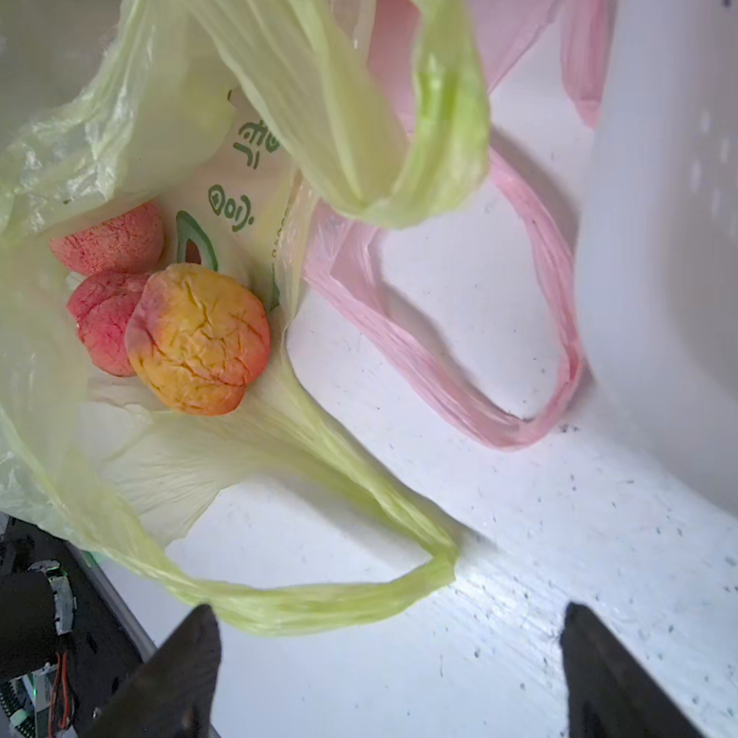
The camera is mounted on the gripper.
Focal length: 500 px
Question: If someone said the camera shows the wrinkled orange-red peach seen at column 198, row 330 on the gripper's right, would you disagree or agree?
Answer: disagree

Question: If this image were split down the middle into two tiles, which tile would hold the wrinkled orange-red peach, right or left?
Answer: left

